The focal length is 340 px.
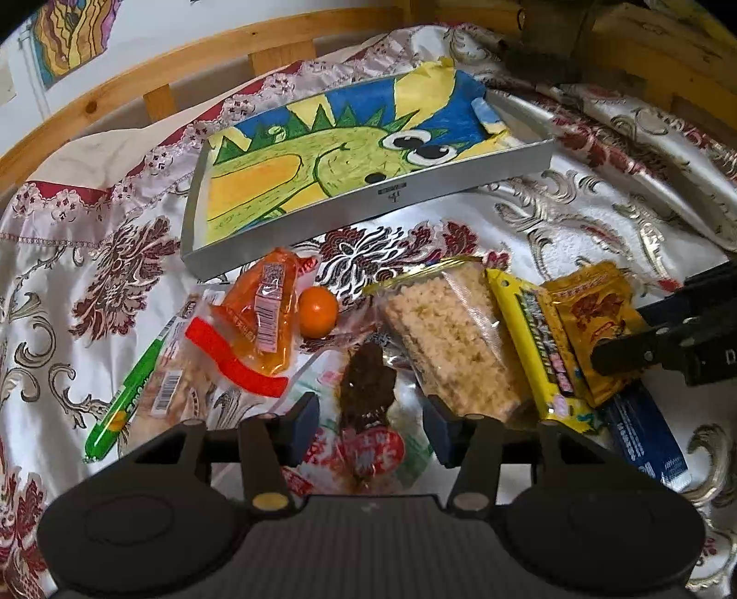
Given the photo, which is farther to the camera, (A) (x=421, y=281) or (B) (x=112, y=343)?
(B) (x=112, y=343)

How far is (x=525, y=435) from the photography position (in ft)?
0.294

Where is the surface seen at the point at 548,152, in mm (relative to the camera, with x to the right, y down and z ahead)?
(166, -158, 264)

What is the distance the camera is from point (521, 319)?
0.177m

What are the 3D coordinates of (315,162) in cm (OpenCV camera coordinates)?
(-6.2, -17.4, 34.5)

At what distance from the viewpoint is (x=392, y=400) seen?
6.29 inches

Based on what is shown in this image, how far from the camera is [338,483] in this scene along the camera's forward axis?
13.9cm

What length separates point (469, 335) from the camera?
0.188m

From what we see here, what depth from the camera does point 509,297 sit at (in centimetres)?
18.5

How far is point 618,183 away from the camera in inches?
11.13

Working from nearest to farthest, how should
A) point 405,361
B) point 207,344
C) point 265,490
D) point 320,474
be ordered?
point 265,490
point 320,474
point 207,344
point 405,361

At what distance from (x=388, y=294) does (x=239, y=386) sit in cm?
10.2

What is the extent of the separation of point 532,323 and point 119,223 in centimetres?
48.0

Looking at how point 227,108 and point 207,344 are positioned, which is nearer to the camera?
point 207,344

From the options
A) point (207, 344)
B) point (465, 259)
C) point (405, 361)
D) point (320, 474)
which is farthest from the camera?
point (465, 259)

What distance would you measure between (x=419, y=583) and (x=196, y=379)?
18.6cm

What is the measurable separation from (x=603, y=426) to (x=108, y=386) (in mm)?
344

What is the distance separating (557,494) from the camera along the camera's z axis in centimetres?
5.6

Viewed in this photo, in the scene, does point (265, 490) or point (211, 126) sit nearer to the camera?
point (265, 490)

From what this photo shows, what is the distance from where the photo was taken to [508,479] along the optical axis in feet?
0.475

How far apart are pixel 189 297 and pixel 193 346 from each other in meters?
0.096

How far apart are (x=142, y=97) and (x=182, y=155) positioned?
0.525 feet

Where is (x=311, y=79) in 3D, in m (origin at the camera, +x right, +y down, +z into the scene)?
(-0.089, -0.357, 0.410)
